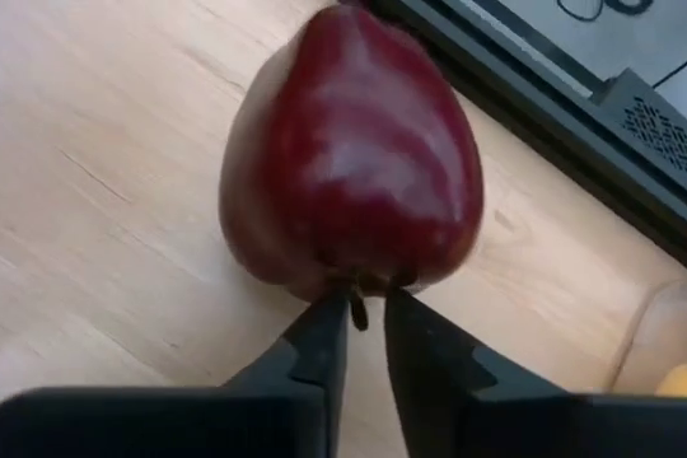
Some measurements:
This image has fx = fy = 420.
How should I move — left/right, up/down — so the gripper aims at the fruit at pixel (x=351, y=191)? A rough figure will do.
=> 0.01 m to the left, then 0.03 m up.
